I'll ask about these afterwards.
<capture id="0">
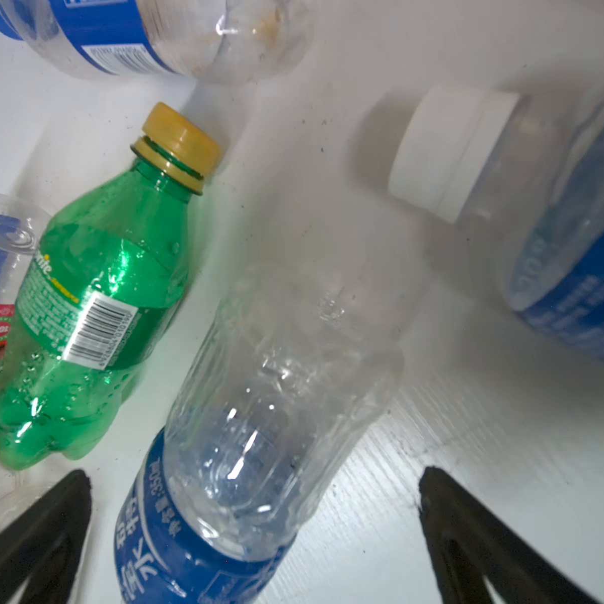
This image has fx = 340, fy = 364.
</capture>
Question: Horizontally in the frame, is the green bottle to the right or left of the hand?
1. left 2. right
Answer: 1. left

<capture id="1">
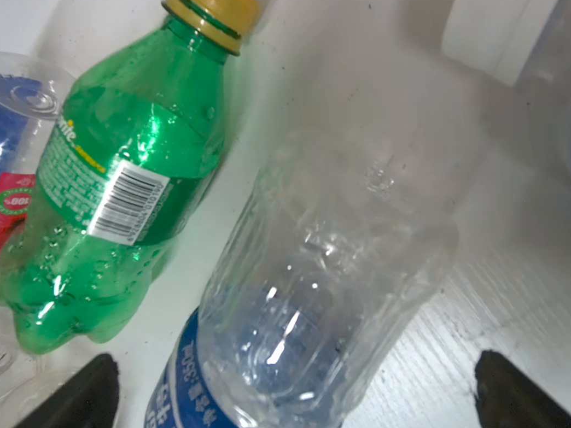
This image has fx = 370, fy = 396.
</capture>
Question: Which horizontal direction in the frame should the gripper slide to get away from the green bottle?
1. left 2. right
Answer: 2. right

